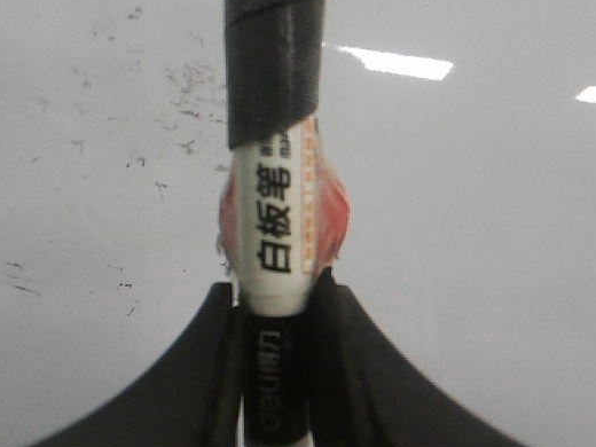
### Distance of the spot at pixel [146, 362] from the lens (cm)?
29.6

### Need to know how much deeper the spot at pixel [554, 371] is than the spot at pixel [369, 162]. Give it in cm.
4.7

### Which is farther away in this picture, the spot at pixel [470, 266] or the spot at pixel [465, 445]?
spot at pixel [470, 266]

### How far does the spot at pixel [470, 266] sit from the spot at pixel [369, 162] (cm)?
8.1

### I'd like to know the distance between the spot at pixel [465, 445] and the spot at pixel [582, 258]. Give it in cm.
28.1

